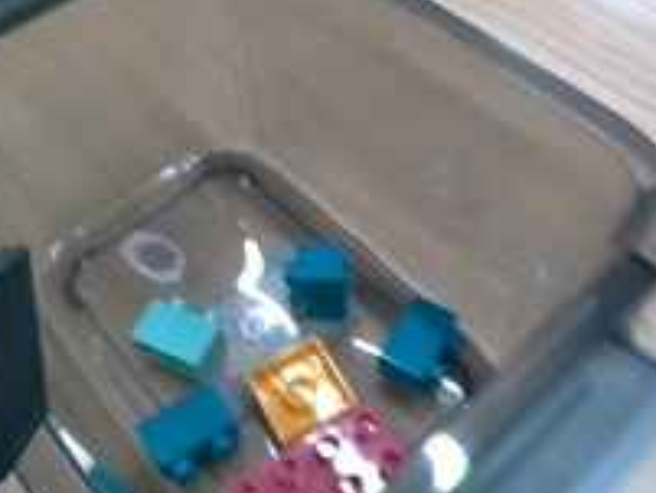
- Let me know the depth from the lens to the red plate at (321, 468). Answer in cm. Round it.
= 25
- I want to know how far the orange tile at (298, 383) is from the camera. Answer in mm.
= 271
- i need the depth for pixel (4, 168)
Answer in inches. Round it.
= 11
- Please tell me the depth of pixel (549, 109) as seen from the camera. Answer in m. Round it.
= 0.19
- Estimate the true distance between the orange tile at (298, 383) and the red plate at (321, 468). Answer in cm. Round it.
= 3
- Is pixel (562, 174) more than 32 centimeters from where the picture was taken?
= no
